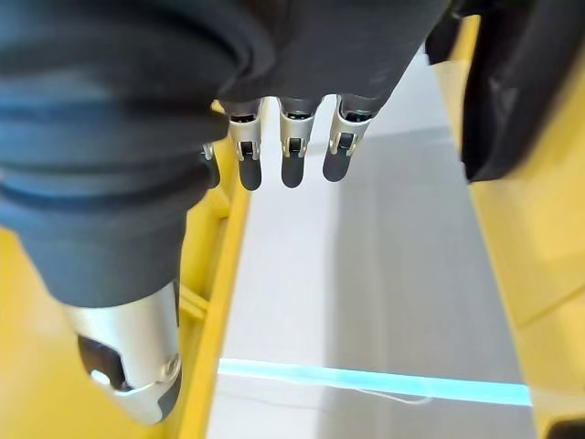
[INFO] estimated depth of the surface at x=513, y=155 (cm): 23.1
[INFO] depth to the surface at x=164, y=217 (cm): 7.1
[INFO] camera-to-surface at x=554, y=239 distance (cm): 19.8
